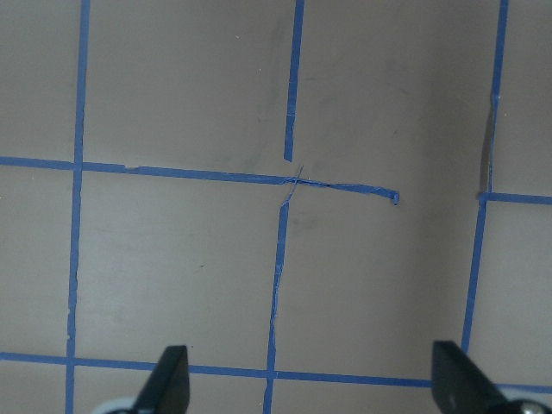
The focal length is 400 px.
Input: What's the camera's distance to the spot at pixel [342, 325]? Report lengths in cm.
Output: The spot at pixel [342, 325] sits about 49.1 cm away.
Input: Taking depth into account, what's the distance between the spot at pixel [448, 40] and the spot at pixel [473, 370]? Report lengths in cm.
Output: Around 44.0 cm, point to point.
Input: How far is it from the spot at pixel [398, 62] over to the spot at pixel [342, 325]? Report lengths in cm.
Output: My estimate is 31.9 cm.
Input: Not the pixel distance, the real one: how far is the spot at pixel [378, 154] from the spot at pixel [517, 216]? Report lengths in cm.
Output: About 18.5 cm, straight-line.
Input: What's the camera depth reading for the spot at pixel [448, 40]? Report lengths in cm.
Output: About 46.1 cm from the camera.
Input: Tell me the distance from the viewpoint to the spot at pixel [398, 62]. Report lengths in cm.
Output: 46.2 cm or so.
